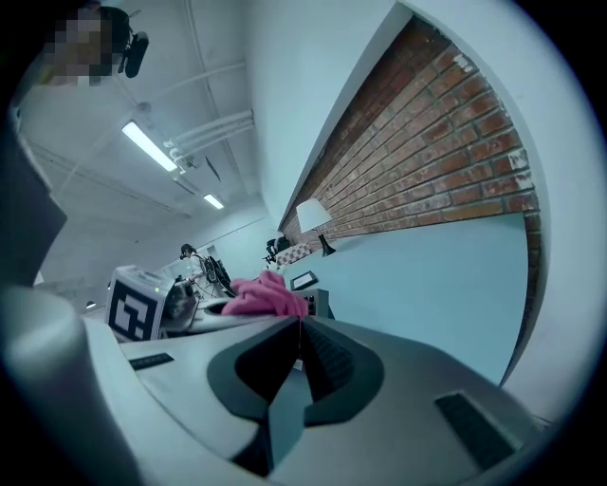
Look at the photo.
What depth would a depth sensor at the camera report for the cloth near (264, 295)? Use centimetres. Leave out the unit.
16.0
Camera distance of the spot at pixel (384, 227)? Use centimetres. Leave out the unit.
73.7
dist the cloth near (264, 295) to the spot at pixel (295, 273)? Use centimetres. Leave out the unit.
64.9
